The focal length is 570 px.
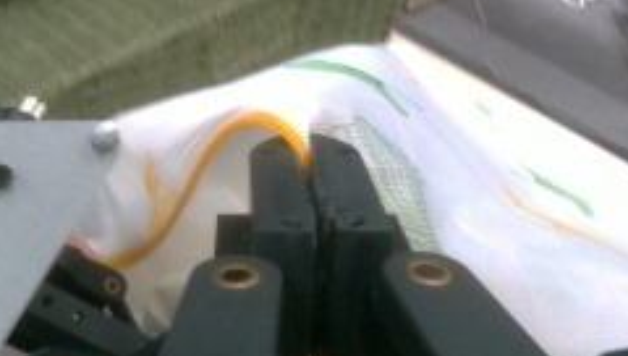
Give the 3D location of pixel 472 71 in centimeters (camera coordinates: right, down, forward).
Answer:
(46.2, -31.5, 172.8)

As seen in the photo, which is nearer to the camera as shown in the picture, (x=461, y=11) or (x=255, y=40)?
(x=255, y=40)

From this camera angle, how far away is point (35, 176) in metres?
0.110

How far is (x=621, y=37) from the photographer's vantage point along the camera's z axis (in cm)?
200.2

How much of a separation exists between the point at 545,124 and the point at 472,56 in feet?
4.470

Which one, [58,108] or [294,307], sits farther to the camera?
[58,108]

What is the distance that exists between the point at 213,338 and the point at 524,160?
16.77 inches

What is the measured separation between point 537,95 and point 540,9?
51.0cm

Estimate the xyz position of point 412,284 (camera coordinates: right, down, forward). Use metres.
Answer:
(0.012, 0.013, 0.071)

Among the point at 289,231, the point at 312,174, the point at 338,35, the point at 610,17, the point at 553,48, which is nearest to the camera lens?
the point at 289,231

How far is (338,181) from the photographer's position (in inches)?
3.70

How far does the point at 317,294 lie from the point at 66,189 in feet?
0.202

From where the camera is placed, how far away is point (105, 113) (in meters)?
0.282

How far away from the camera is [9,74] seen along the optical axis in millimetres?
411

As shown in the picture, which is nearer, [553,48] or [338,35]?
[338,35]

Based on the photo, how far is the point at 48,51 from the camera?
1.436ft

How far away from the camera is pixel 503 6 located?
2023 millimetres

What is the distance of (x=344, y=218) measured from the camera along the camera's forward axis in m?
0.084

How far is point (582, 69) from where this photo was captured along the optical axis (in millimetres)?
1832

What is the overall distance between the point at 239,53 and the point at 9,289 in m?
0.265

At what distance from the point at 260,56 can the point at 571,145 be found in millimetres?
265

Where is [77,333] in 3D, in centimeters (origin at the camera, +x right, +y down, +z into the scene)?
(-6.5, 4.3, 15.2)

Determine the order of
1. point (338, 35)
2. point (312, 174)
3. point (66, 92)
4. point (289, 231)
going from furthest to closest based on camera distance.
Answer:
point (338, 35) → point (66, 92) → point (312, 174) → point (289, 231)
